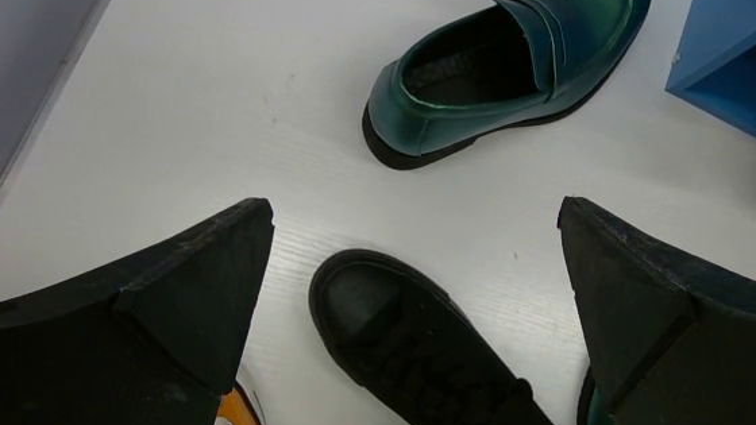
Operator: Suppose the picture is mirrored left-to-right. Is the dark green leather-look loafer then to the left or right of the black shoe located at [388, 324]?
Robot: left
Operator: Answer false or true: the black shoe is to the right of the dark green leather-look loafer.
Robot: false
